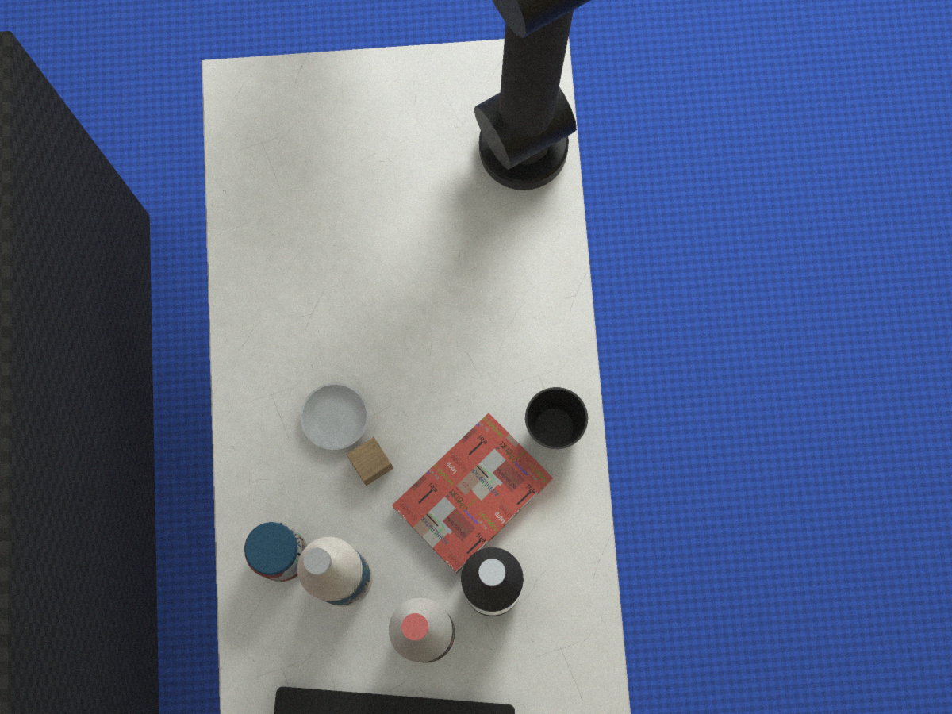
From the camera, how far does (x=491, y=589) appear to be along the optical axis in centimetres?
164.0

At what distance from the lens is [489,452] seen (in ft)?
6.198

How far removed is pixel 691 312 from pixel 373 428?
37.20 inches

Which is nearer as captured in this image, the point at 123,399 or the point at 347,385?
the point at 347,385

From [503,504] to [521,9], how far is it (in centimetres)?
71.3

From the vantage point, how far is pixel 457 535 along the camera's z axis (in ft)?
6.119

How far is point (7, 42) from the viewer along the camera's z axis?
1936 mm

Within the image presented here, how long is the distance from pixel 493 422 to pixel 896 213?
1.190 meters

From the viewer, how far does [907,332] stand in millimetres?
2654

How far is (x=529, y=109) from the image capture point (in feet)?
5.781

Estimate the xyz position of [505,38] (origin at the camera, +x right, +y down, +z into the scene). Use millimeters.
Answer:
(34, -368, 1614)

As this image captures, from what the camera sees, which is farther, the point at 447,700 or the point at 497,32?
the point at 497,32

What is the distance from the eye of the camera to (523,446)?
191.6cm

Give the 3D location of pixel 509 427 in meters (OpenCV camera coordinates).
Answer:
(0.046, 0.097, 1.922)

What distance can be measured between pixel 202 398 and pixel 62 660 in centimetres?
75.9

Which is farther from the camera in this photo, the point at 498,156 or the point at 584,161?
the point at 584,161

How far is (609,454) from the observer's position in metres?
2.610
